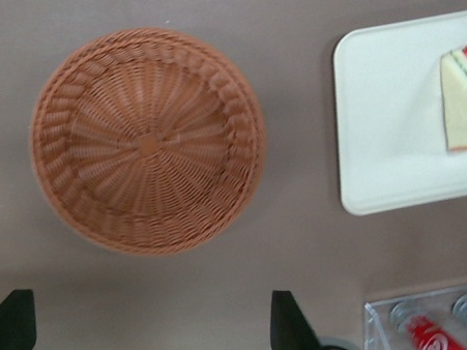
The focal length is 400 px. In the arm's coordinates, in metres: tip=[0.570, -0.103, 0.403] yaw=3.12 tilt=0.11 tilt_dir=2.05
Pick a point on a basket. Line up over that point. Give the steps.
Basket: pixel (149, 140)
Going straight down, the gripper lands at: (159, 130)
Gap right in the image ≈ -0.014 m
Gap up in the image ≈ -0.013 m
Image right, in the arm's axes = (cos(yaw), sin(yaw)) = (cos(3.12), sin(3.12)) = (-1.000, 0.022)
Image up, in the arm's axes = (-sin(yaw), cos(yaw)) = (-0.022, -1.000)
Move = gap right · image right + gap up · image up = -0.014 · (-1.000, 0.022) + (-0.013) · (-0.022, -1.000) = (0.014, 0.013) m
New position = tip + move = (0.570, -0.103) + (0.014, 0.013) = (0.584, -0.090) m
Distance to move = √(0.014² + 0.013²) = 0.019 m
Already lined up (within 0.02 m)? 0.019 < 0.02, so yes
